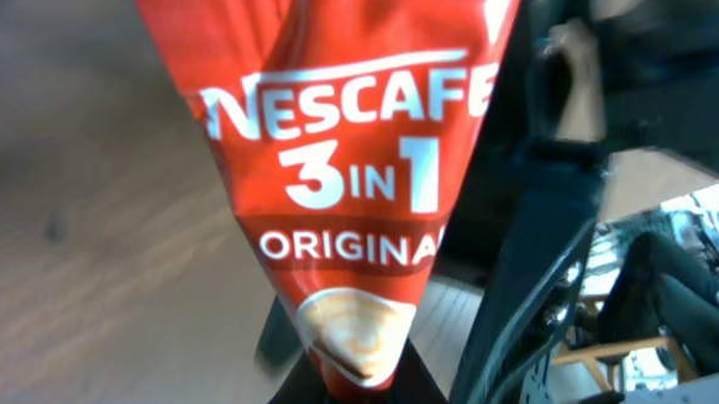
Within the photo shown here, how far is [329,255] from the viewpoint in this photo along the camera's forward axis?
0.215 ft

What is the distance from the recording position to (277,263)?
0.067 m

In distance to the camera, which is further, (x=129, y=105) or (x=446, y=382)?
(x=446, y=382)

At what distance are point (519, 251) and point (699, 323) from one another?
177.6cm

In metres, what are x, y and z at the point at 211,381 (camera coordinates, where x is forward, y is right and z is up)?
(0.308, -0.114, -0.138)

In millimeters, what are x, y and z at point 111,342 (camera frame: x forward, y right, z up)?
(274, -172, -98)

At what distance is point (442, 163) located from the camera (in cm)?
6.2

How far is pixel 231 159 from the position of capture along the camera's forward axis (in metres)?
0.063

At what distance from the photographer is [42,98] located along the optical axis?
304mm

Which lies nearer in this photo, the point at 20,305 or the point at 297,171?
the point at 297,171

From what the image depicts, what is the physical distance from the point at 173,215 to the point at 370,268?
31.5 cm

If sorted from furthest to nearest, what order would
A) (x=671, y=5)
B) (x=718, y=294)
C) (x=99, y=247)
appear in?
(x=718, y=294) → (x=99, y=247) → (x=671, y=5)

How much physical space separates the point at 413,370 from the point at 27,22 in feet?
1.356

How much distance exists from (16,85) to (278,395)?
1.181 ft

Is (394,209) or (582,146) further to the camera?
(582,146)

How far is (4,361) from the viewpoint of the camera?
0.772ft

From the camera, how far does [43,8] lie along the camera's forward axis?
332mm

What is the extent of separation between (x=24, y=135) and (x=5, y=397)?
0.580 feet

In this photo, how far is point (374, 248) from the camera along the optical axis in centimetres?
6.5

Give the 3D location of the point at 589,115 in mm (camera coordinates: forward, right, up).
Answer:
(177, 102, 38)

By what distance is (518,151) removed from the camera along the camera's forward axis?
13.7cm

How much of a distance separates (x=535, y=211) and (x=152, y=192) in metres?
0.312

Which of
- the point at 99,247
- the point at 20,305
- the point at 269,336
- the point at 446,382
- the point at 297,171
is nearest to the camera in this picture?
the point at 297,171
